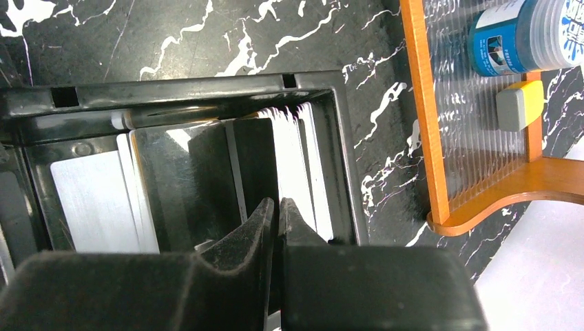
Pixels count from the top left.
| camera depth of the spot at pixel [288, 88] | 6in. |
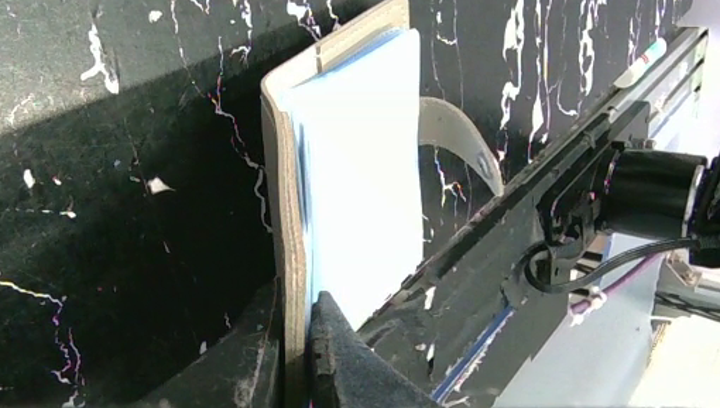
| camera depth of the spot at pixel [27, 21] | 5in. |
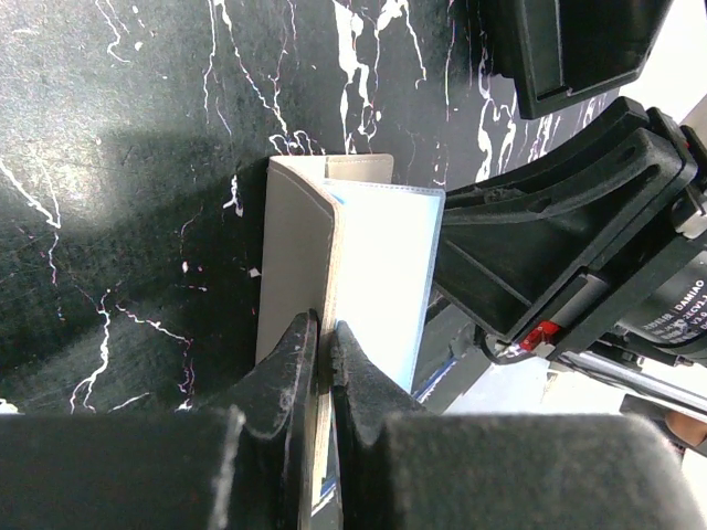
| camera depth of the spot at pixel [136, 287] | 6in. |
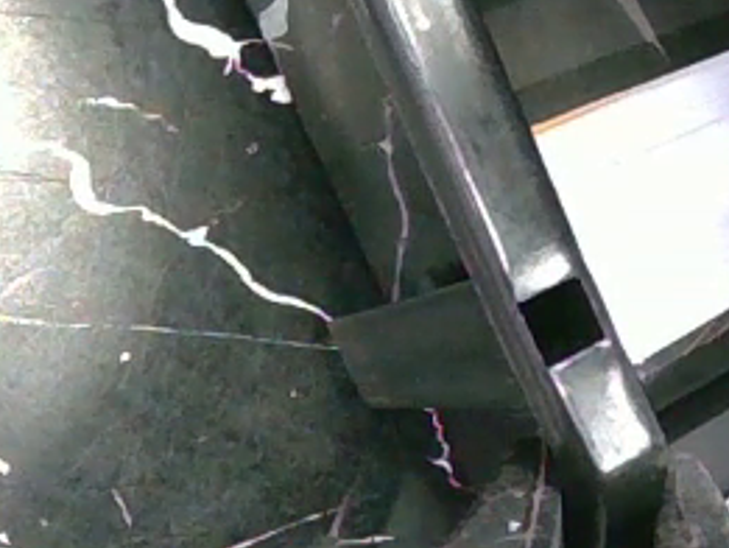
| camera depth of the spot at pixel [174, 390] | 7in. |
